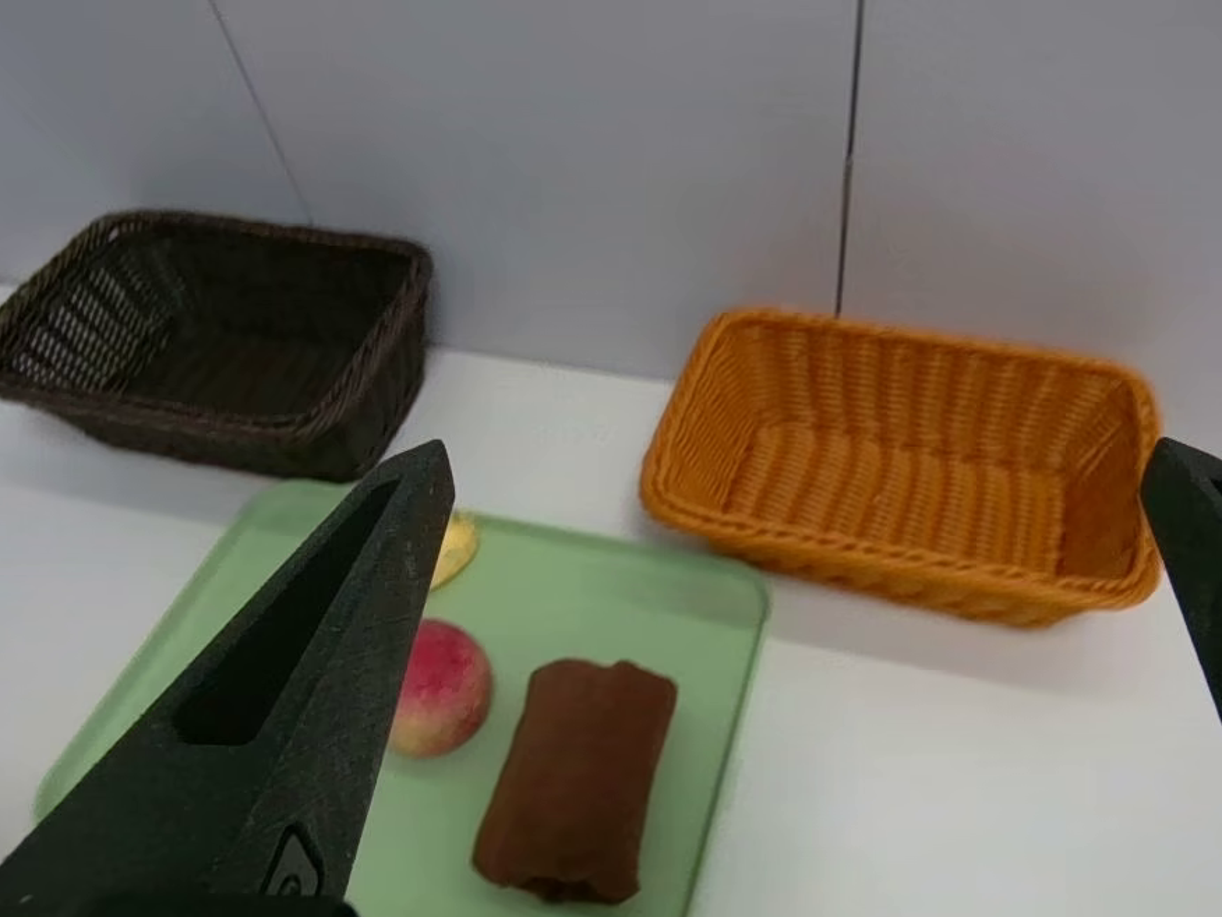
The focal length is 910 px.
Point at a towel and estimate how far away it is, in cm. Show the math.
Location: (576, 773)
Edges: (549, 900), (597, 665)
Apparent span = sqrt((597 - 549)**2 + (900 - 665)**2) = 240 px
Actual span ~ 12.1 cm
Distance = focal length * actual span / apparent span = 910 * 12.1 / 240 = 45.9 cm
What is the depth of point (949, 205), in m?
0.531
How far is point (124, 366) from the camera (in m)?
0.722
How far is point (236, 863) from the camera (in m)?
0.064
